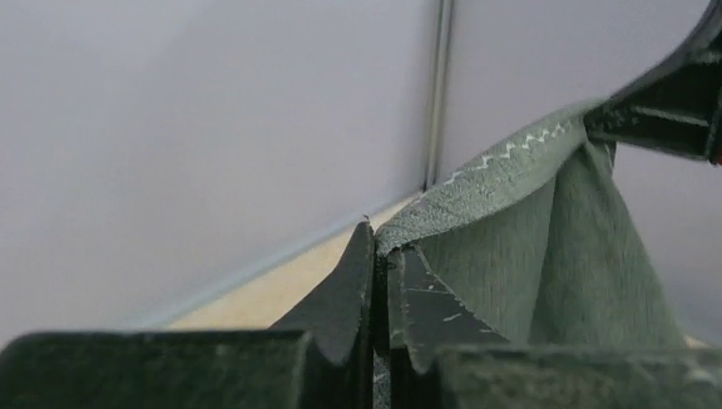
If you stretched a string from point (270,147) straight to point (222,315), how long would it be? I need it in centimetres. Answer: about 27.6 cm
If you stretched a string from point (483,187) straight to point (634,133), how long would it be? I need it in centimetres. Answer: about 22.4 cm
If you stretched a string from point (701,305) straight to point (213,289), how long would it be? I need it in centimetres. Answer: about 80.9 cm
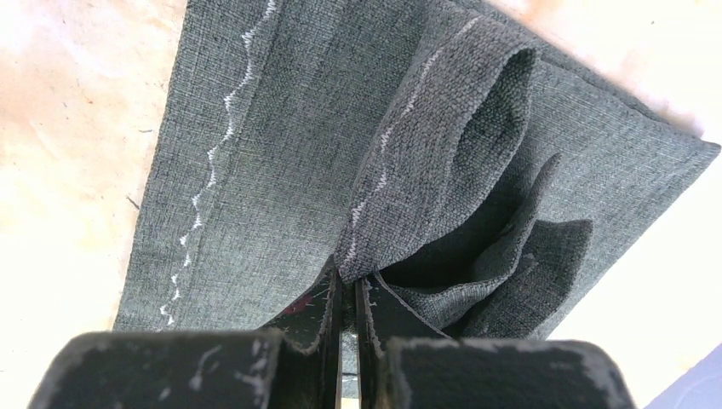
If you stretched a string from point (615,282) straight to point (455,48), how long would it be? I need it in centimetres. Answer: about 24.5 cm
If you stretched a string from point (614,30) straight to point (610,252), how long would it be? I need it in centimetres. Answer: about 14.4 cm
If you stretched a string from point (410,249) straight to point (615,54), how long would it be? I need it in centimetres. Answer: about 13.4 cm
